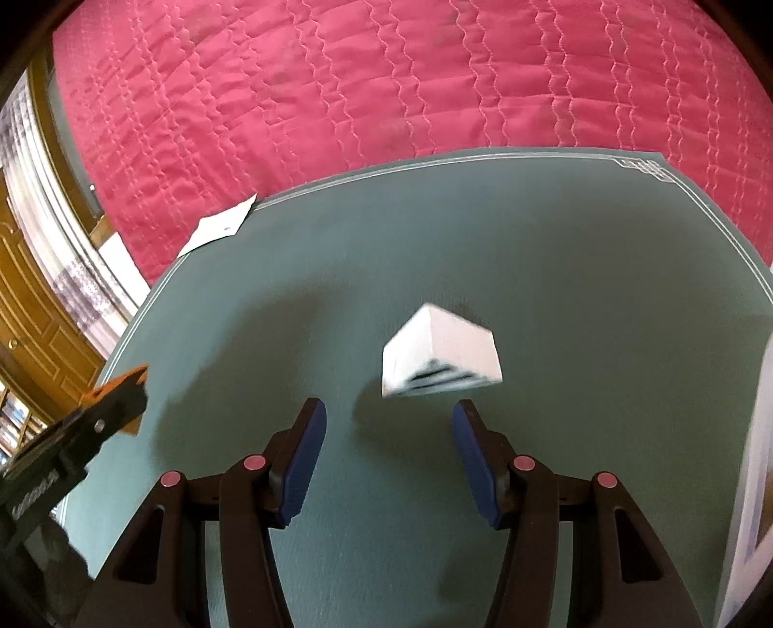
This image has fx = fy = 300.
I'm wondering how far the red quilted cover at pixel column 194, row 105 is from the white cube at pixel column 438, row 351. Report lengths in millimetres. Roughly 544 millimetres.
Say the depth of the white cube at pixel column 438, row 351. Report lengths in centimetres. Roughly 12.2 centimetres.
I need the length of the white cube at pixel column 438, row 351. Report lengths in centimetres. Roughly 5.7 centimetres.
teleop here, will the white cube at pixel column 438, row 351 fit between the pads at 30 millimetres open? No.
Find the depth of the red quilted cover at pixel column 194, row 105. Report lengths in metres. Roughly 0.311 metres.
